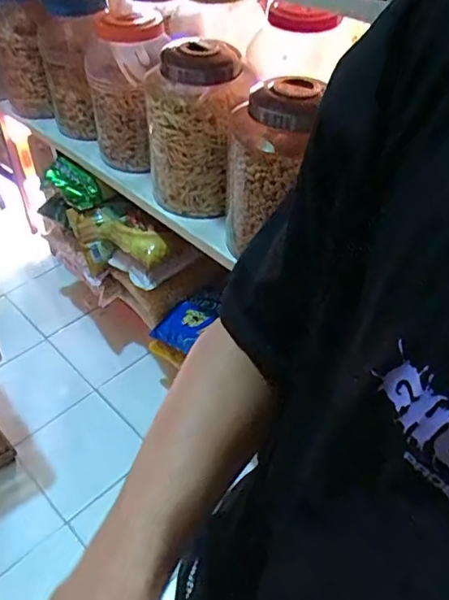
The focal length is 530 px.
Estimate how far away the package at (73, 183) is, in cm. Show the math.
Endpoints: (53, 161), (98, 206)
Actual size ≈ 18.3 cm
Apparent size = √((98 - 53)² + (206 - 161)²) = 64 px
Depth = focal length · actual size / apparent size = 530 · 18.3 / 64 = 151.5 cm
